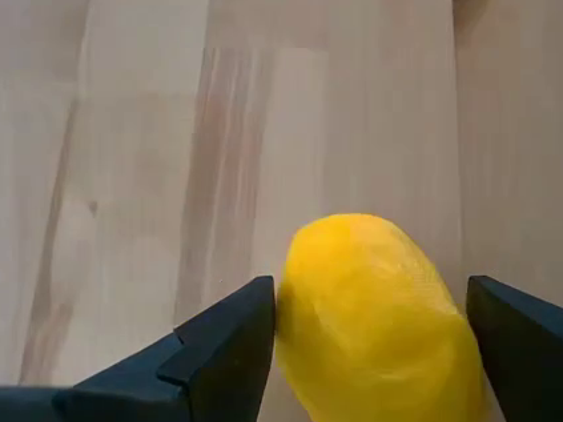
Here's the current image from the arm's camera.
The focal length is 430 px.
From where the picture was taken, the yellow lemon is about 0.092m away.
